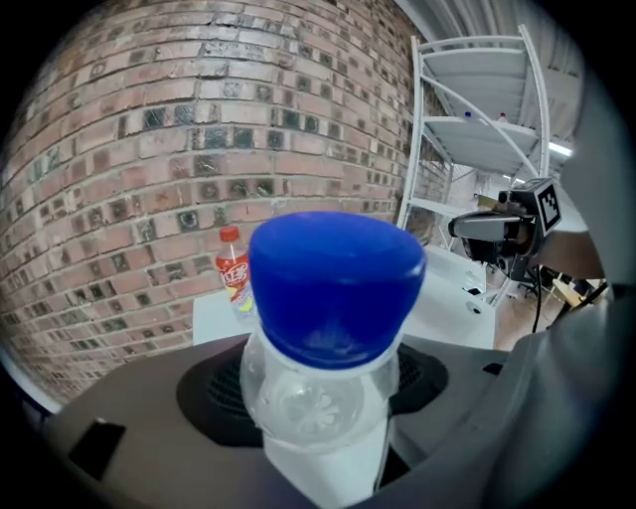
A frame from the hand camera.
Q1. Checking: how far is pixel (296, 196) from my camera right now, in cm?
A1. 42

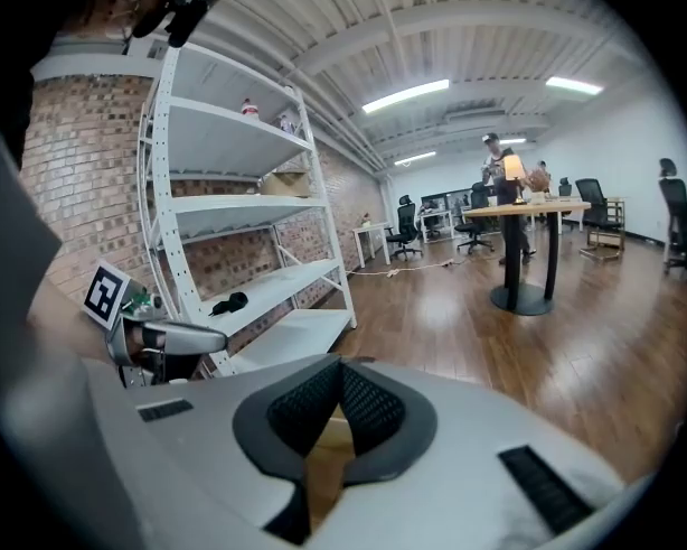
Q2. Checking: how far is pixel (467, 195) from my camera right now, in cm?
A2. 400

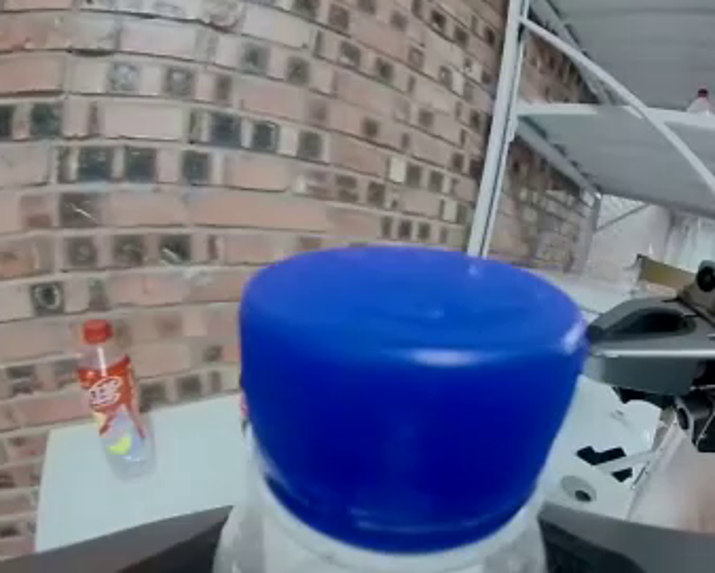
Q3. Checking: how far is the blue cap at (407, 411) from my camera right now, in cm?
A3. 5

